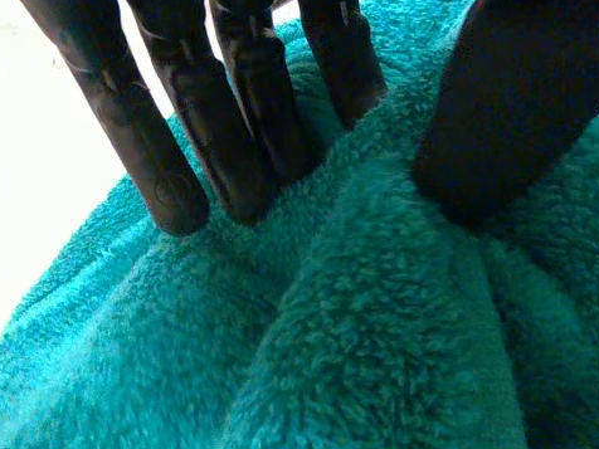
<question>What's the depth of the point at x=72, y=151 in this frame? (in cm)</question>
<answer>66.9cm</answer>
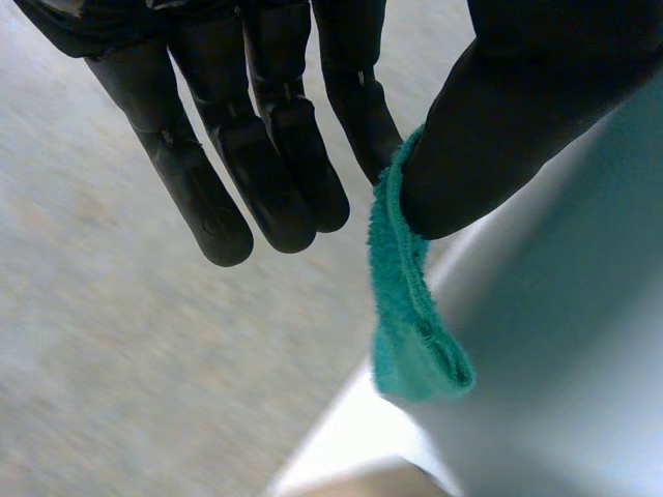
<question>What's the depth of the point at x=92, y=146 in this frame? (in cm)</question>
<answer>51.8cm</answer>
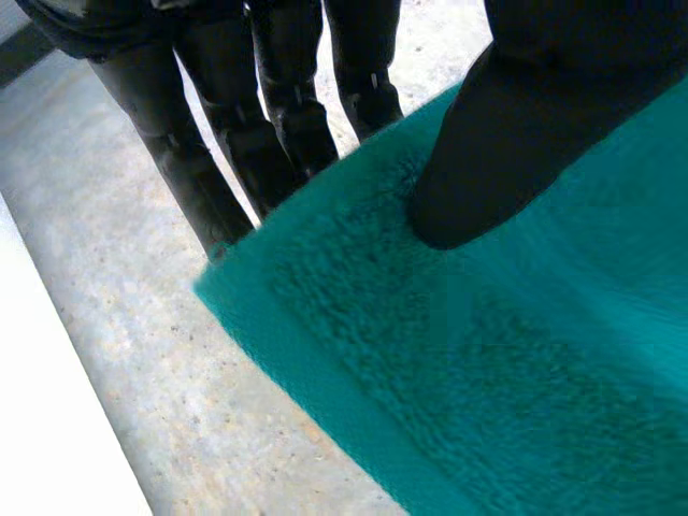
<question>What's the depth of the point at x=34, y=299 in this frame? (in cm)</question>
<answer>68.8cm</answer>
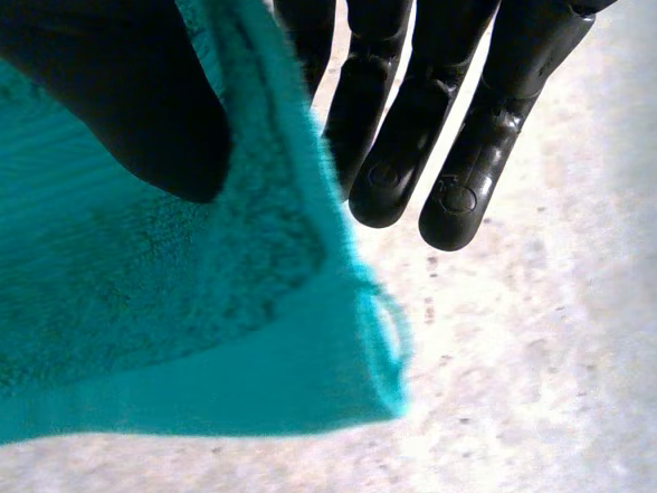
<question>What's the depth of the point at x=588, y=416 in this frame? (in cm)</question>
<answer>80.5cm</answer>
